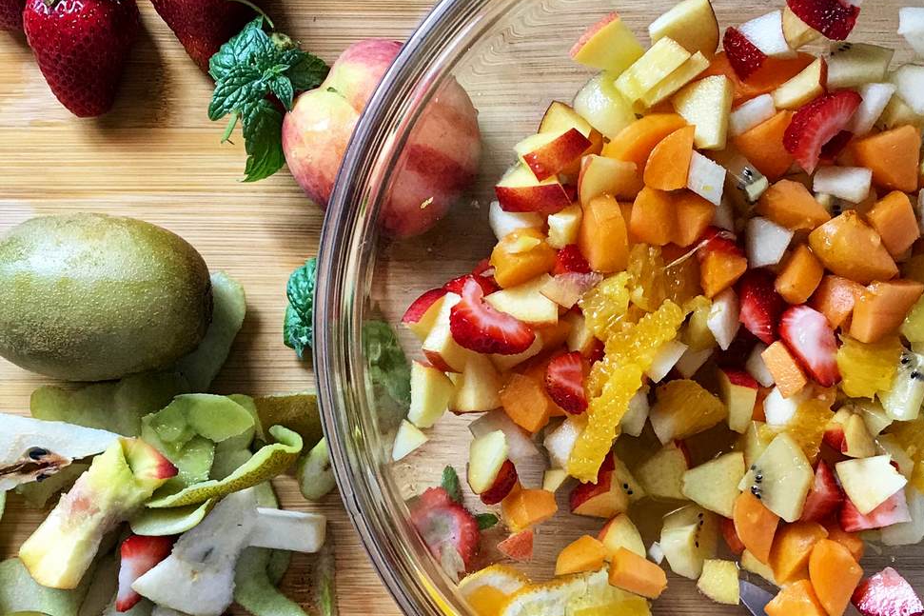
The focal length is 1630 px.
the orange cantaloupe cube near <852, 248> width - 19 mm
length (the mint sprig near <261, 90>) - 57 mm
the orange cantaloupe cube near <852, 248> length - 31 mm
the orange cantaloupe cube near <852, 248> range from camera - 549 mm
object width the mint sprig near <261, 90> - 37 mm
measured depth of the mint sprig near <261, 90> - 580 mm
